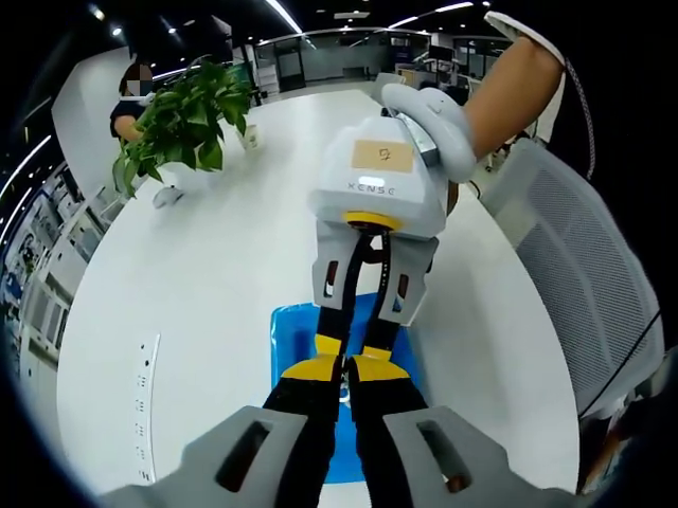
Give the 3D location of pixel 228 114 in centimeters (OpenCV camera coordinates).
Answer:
(-25.5, -31.4, 38.0)

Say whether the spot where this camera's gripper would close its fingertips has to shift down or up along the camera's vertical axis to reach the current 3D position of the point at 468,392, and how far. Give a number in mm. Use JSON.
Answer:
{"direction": "down", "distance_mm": 86}

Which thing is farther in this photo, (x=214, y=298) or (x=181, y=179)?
(x=181, y=179)

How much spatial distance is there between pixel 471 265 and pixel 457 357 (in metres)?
0.13

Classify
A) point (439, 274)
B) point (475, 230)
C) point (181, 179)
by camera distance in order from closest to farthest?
1. point (439, 274)
2. point (475, 230)
3. point (181, 179)

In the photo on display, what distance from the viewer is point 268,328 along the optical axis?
247 millimetres

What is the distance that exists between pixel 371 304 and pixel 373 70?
6407mm

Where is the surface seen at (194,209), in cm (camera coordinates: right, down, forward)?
(-35.4, -11.0, 44.3)

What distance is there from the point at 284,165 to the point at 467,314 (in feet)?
1.64

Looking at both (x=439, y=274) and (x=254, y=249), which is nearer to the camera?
(x=439, y=274)

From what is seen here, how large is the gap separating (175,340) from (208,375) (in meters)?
0.08

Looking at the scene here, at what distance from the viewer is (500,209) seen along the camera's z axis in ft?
1.11

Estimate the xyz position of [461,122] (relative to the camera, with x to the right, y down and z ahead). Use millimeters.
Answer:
(53, -59, 76)

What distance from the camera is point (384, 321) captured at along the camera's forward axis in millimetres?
147

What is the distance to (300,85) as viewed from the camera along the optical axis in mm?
4704

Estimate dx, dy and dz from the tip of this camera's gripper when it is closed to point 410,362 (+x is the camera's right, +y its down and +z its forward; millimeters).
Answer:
(54, 33, 53)

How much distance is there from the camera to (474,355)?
19.9 cm

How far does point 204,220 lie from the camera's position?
40.4 cm

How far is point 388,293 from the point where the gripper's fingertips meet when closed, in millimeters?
53

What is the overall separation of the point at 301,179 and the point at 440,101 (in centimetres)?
41.2

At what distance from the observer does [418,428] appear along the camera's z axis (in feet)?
0.16

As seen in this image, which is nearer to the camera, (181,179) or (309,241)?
(309,241)

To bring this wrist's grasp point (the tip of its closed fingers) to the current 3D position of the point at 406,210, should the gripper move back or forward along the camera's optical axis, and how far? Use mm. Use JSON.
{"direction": "back", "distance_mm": 28}

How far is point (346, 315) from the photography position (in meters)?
0.15

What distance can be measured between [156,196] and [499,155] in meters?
2.84

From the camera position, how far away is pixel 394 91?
0.282ft

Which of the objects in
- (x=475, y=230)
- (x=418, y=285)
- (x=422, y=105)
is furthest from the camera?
(x=475, y=230)
